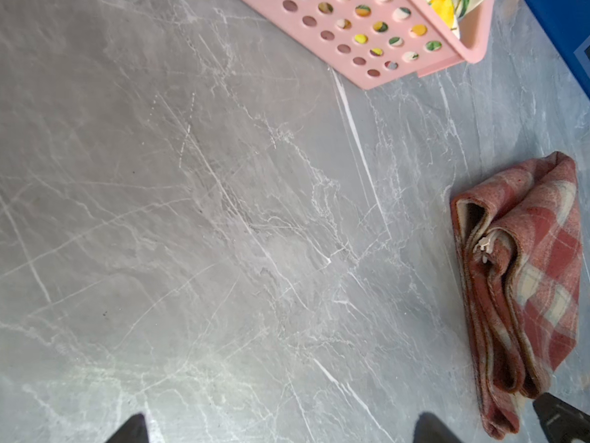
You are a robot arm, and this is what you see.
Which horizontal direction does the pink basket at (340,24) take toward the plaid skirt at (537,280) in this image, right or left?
right
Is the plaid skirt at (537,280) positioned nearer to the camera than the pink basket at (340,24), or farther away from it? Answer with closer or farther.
farther
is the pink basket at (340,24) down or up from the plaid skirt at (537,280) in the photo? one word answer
up
